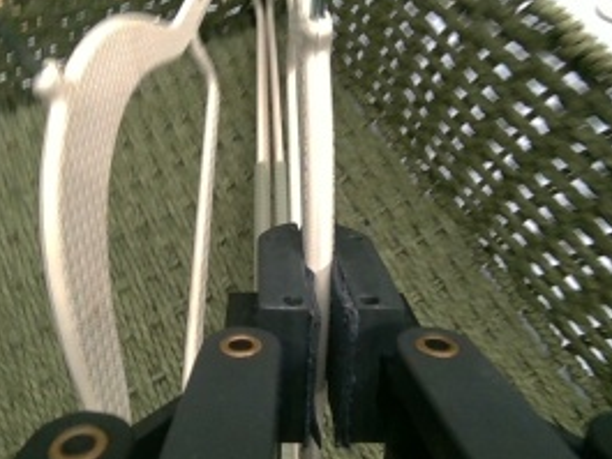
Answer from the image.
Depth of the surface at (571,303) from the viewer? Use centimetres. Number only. 21.5
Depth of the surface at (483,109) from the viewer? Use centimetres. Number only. 21.1
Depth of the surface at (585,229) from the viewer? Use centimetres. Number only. 19.2
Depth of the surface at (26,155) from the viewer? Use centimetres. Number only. 25.8
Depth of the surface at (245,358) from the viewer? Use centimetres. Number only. 6.9
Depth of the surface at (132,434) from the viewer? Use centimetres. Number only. 5.8
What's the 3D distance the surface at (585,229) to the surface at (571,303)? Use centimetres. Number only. 3.9
